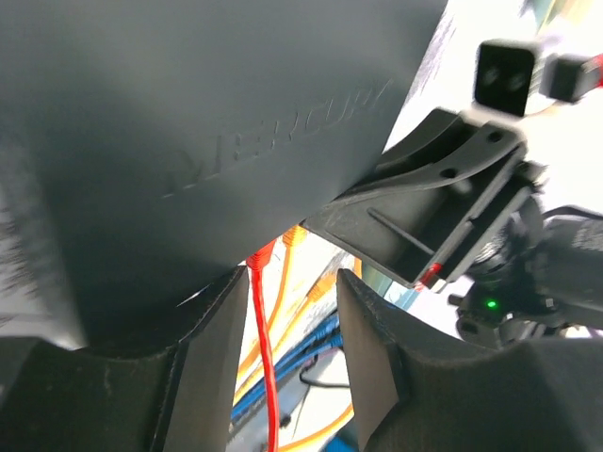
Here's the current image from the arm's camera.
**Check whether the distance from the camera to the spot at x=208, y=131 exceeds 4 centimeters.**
yes

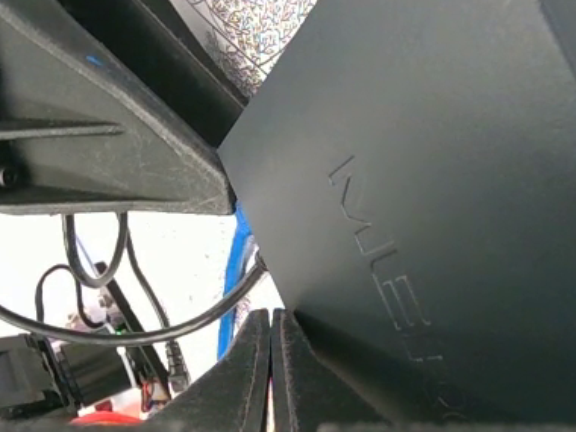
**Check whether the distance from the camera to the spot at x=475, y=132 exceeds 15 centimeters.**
no

